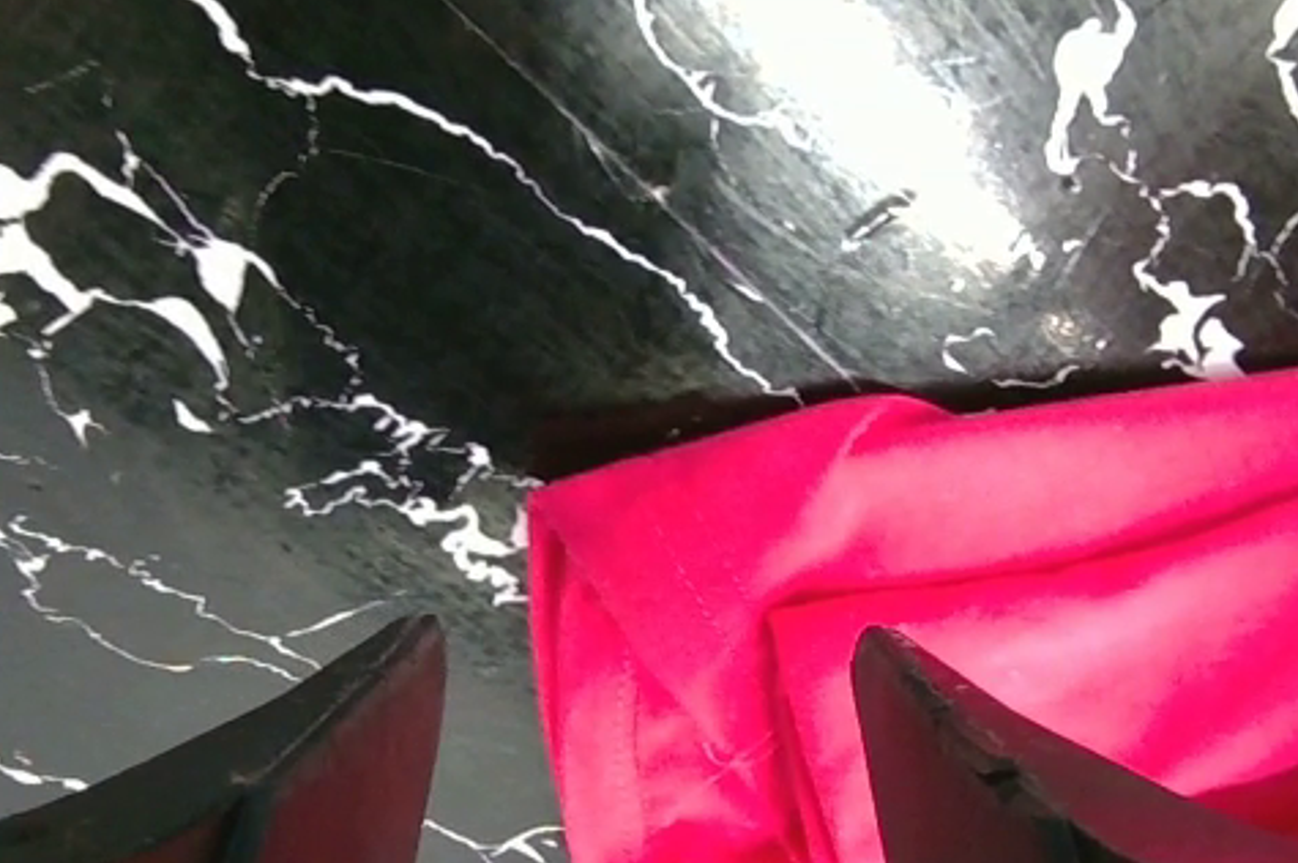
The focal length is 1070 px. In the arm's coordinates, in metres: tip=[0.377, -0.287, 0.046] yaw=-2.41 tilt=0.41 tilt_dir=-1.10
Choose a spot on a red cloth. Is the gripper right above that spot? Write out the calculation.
Red cloth: at (1255, 585)
Where the gripper would land: (637, 586)
Error right in the image ≈ 0.102 m
Error up in the image ≈ -0.003 m
Image right, in the arm's axes = (cos(yaw), sin(yaw)) = (cos(-2.41), sin(-2.41)) = (-0.744, -0.668)
Image up, in the arm's axes = (-sin(yaw), cos(yaw)) = (0.668, -0.744)
Move = error right · image right + error up · image up = 0.102 · (-0.744, -0.668) + (-0.003) · (0.668, -0.744) = (-0.078, -0.066) m
Goal = tip + move = (0.377, -0.287) + (-0.078, -0.066) = (0.299, -0.353) m
Length of the move = √((-0.078)² + (-0.066)²) = 0.102 m
Lined up (within 0.02 m)? 0.102 ≥ 0.02, so no
